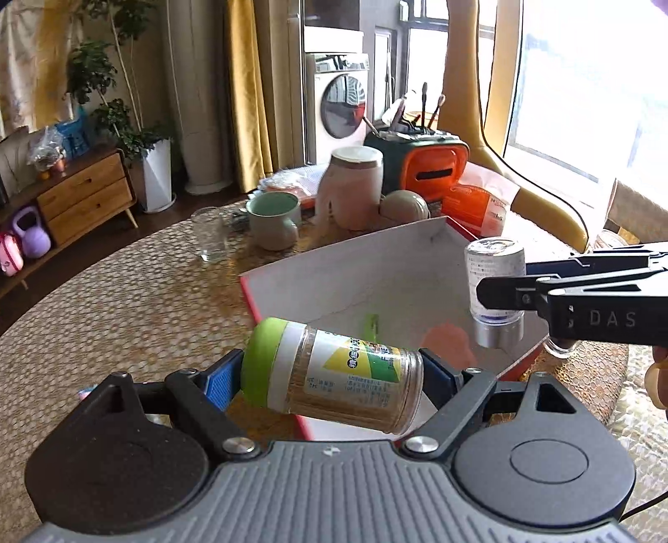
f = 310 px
1. Planning a pinch grasp: is the jar narrower than the 2cm finger gap?
nope
2. which is nearer, the jar or the table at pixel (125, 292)
the jar
